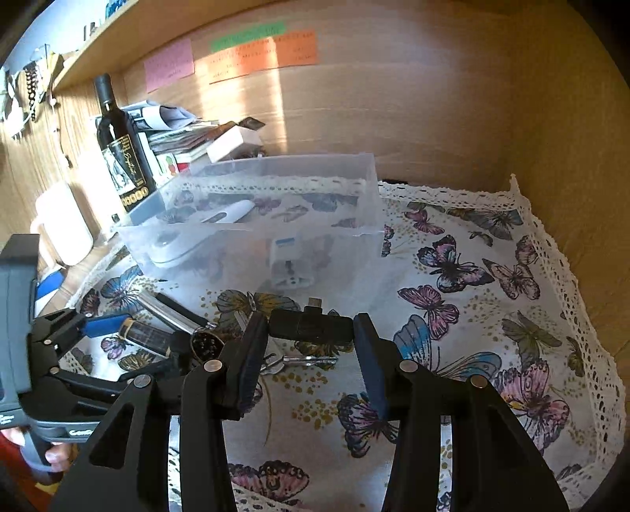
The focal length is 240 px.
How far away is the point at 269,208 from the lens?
12.52 inches

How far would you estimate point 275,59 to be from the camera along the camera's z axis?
288 mm

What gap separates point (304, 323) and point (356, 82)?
35.6 centimetres

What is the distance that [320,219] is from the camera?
0.944ft

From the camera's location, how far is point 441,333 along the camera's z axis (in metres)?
0.158

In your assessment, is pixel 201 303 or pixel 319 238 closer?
pixel 319 238

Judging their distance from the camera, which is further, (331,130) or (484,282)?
(331,130)

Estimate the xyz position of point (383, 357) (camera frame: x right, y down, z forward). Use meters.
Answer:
(0.027, 0.035, 0.081)

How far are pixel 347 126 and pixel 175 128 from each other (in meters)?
0.298

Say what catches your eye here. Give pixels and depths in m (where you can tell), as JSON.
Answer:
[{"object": "clear plastic bin", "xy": [252, 232]}, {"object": "black plastic dongle", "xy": [311, 325], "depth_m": 0.116}]

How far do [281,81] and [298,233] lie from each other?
32.1 centimetres

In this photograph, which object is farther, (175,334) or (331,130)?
(331,130)

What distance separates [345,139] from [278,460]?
412mm

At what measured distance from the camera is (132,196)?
309 mm

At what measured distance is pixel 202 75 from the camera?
12.62 inches

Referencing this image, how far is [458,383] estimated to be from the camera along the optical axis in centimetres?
6.4

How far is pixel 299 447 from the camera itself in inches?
4.32

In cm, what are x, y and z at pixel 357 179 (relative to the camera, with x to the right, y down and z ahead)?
(5.9, -10.3, 28.8)
